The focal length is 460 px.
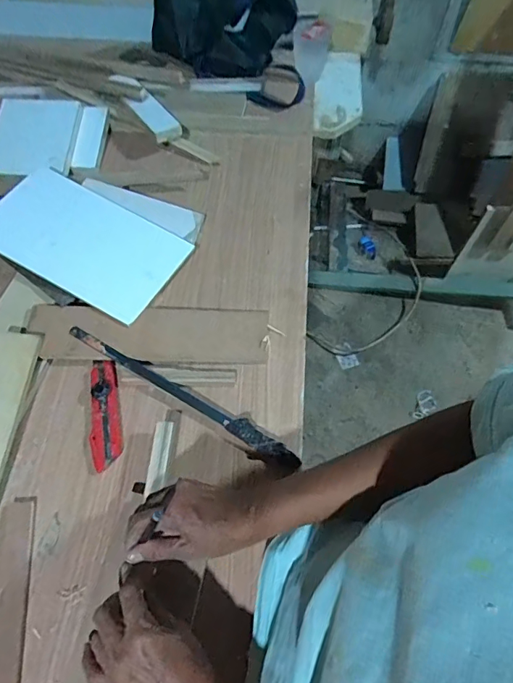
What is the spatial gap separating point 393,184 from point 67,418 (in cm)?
148.7

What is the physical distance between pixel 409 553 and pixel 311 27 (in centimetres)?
85.9

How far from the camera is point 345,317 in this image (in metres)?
1.500

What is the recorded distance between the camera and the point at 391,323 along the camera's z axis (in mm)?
1482

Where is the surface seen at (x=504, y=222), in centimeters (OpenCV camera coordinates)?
(68.2, -32.8, 127.1)

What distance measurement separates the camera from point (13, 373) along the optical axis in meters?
0.527

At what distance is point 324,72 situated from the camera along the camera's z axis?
870 millimetres

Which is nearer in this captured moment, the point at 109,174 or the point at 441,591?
the point at 441,591

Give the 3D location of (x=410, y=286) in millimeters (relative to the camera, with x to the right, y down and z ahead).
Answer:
(502, -178, 1510)

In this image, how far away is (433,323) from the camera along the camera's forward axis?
1492 millimetres

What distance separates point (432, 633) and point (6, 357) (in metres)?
0.501

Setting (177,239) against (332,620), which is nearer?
(332,620)

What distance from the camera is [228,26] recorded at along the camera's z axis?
76.9cm

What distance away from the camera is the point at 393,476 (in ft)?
1.182

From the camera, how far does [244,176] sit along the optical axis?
73.1 cm

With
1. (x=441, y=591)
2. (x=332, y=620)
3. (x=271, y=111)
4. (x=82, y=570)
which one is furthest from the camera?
(x=271, y=111)

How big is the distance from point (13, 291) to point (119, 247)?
14.6cm

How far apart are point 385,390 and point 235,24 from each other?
3.332ft

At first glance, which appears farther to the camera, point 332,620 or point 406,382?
point 406,382

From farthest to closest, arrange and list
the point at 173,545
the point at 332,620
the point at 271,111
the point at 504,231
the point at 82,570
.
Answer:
the point at 504,231 → the point at 271,111 → the point at 82,570 → the point at 173,545 → the point at 332,620

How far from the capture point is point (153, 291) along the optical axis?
60.5 centimetres

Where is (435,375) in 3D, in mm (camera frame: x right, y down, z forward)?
(549, 103, 1421)

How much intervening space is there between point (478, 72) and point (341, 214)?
579 millimetres
